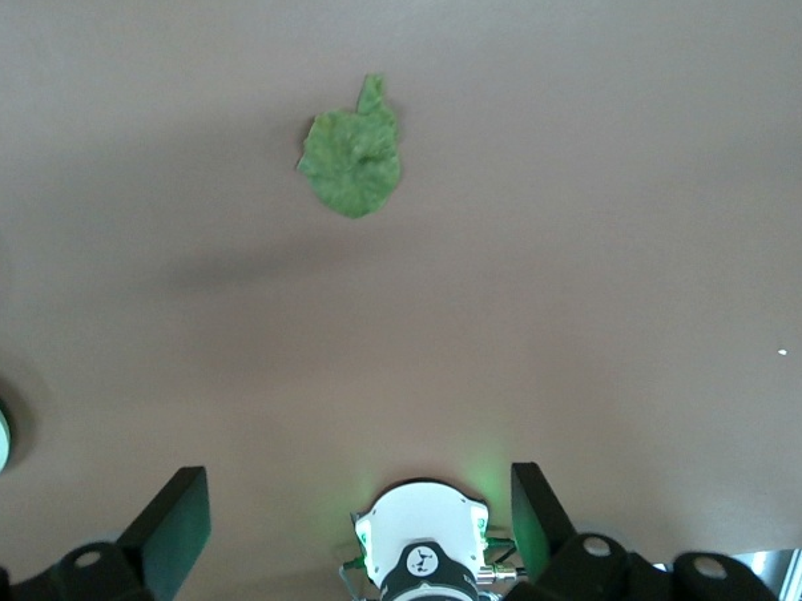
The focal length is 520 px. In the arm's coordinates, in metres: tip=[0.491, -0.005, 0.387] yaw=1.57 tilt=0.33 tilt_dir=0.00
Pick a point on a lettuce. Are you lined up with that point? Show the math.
Lettuce: pixel (353, 162)
Where the gripper would land: (378, 174)
Gap right in the picture ≈ -0.024 m
Gap up in the picture ≈ 0.014 m
Picture right, in the arm's axes = (cos(yaw), sin(yaw)) = (cos(1.57), sin(1.57)) = (0.001, 1.000)
Picture up, in the arm's axes = (-sin(yaw), cos(yaw)) = (-1.000, 0.001)
Move = gap right · picture right + gap up · picture up = -0.024 · (0.001, 1.000) + 0.014 · (-1.000, 0.001) = (-0.014, -0.024) m
Target = tip + move = (0.491, -0.005) + (-0.014, -0.024) = (0.477, -0.029) m
Distance to move = √((-0.014)² + (-0.024)²) = 0.028 m
Lined up (within 0.02 m)? 0.028 ≥ 0.02, so no
